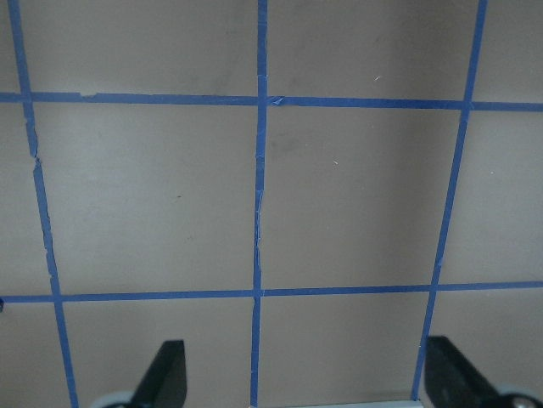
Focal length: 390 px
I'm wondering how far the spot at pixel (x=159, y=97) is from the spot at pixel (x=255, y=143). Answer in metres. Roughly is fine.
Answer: Close to 0.11 m.
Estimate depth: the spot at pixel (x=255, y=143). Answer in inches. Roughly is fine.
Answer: I'd say 17 in.
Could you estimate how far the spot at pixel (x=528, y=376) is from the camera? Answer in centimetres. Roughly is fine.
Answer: Its depth is about 59 cm.
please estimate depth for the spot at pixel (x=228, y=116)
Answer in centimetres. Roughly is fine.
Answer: About 43 cm from the camera.
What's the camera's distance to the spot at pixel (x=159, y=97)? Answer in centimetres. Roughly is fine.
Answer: Roughly 42 cm from the viewpoint.
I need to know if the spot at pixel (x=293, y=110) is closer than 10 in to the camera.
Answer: no
